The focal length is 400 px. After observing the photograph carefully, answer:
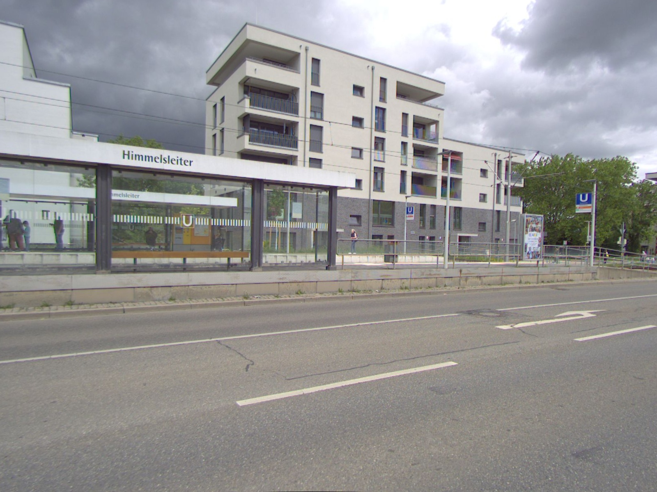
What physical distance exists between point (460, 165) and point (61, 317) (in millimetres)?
45580

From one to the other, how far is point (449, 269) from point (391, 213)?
91.7 feet

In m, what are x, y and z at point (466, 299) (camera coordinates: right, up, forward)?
(3.89, -1.47, 11.56)

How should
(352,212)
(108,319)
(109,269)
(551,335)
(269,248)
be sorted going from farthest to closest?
(352,212)
(269,248)
(109,269)
(108,319)
(551,335)

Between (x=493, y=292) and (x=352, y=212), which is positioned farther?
(x=352, y=212)

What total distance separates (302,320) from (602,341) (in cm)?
519

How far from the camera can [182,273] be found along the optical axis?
9.51 meters

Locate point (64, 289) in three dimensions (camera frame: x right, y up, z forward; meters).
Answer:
(-5.47, -0.86, 8.20)

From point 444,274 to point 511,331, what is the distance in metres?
6.90

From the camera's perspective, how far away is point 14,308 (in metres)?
7.76

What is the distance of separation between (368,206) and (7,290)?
3432 centimetres

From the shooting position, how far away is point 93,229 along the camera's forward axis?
8552 mm

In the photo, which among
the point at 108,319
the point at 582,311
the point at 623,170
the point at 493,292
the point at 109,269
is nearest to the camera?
the point at 108,319

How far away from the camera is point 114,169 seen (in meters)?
8.77

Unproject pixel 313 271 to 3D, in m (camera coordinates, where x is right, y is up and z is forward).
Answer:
(-0.44, -0.69, 11.41)

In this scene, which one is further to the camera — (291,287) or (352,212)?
(352,212)

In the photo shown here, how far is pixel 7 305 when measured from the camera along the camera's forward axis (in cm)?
770

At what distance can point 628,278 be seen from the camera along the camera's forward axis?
2081 centimetres

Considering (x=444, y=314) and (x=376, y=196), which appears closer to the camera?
(x=444, y=314)

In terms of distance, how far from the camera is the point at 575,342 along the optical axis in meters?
6.65

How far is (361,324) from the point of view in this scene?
7.84m

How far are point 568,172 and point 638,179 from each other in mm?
15386

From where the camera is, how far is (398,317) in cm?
849
